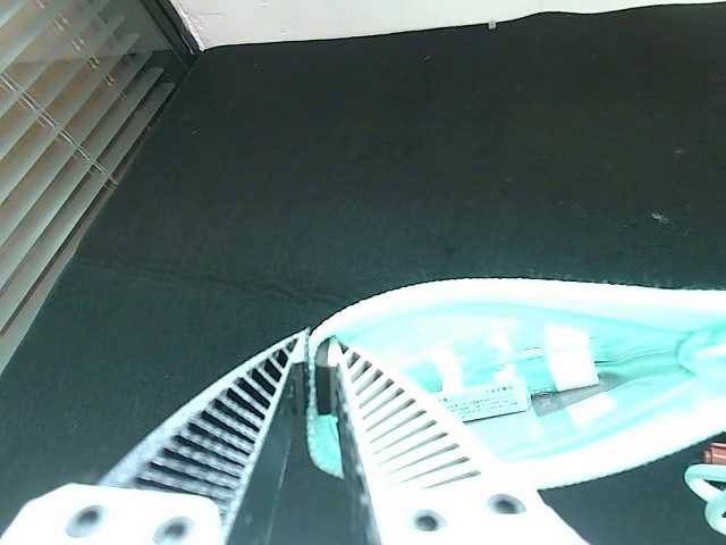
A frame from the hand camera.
[INFO] the spot at pixel x=396, y=220-the spot at pixel x=218, y=397 closer to camera: the spot at pixel x=218, y=397
[INFO] the spot at pixel x=705, y=262 z-depth: 33.8 centimeters
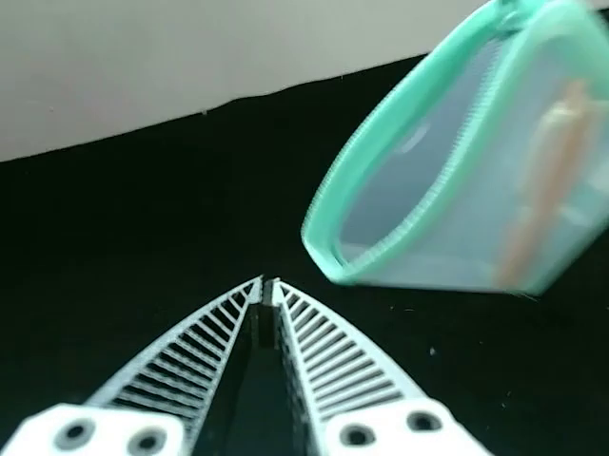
[INFO] the black table at x=115, y=247-the spot at pixel x=232, y=332 closer to camera: the spot at pixel x=232, y=332
[INFO] the spot at pixel x=196, y=290 z-depth: 38.8 centimeters
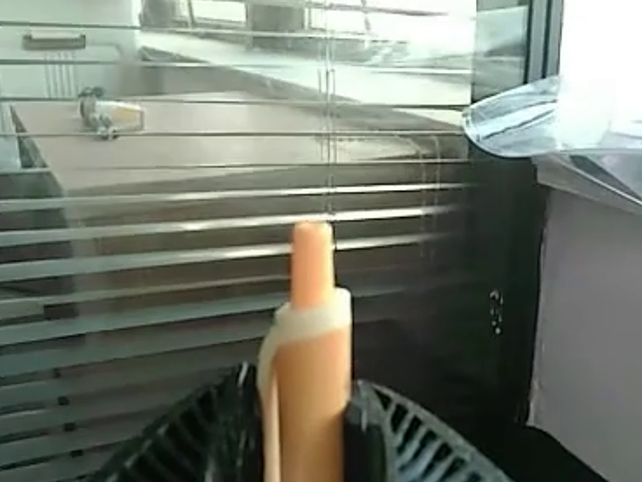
[INFO] the spot at pixel x=478, y=269-the spot at pixel x=109, y=107 closer to camera: the spot at pixel x=109, y=107
[INFO] the spot at pixel x=145, y=39 z-depth: 58.7 centimeters
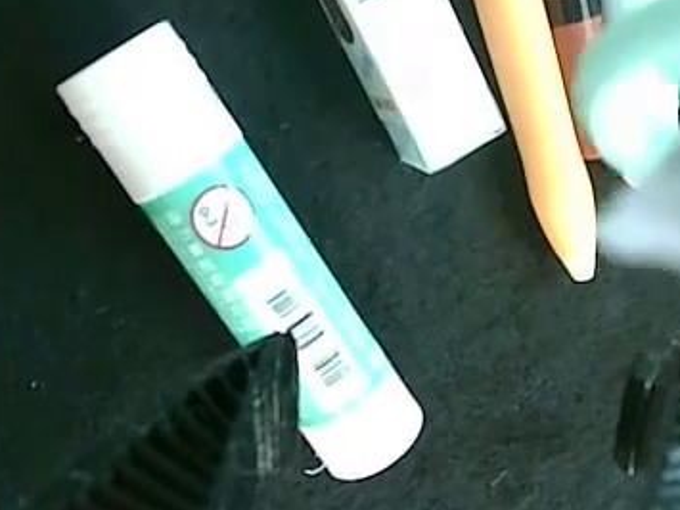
[INFO] the spot at pixel x=192, y=407-the green-and-white glue stick at x=236, y=248 closer to camera: the spot at pixel x=192, y=407
[INFO] the spot at pixel x=476, y=378 z-depth: 18.2 centimeters
